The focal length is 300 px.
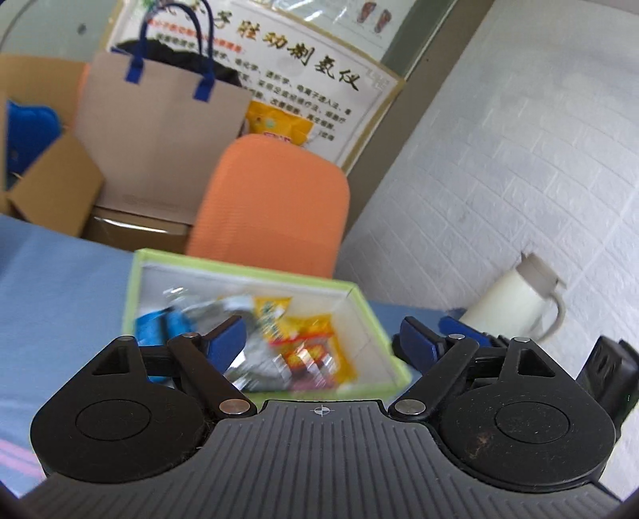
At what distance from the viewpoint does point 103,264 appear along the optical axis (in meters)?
0.312

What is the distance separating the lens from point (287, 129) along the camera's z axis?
885 mm

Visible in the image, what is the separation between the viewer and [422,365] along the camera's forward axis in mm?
109

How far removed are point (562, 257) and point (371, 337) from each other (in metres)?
0.503

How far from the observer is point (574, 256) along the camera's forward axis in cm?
48.5

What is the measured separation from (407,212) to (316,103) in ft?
1.562

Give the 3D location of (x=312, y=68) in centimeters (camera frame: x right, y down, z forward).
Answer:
(-4.4, -57.4, 80.8)

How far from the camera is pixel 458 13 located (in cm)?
75.3

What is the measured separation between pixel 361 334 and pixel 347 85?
0.821 meters

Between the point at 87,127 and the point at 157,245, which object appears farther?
the point at 157,245

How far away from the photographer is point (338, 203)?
756mm

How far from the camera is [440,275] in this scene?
2.673ft

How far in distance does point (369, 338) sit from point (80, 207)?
1.905 feet

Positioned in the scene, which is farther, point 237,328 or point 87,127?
point 87,127

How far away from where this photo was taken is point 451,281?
0.772 metres

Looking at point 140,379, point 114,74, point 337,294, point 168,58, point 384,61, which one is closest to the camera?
point 140,379

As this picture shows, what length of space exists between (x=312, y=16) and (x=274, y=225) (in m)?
0.656

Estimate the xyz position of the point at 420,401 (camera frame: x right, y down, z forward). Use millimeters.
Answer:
(22, 36, 62)

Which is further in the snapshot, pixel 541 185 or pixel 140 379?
pixel 541 185

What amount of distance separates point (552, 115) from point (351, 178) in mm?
759

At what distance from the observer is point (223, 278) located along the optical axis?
0.319 metres

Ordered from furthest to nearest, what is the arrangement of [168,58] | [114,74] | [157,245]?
[157,245], [168,58], [114,74]

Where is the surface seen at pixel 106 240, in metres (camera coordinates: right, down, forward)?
(-0.563, -0.028, 0.610)
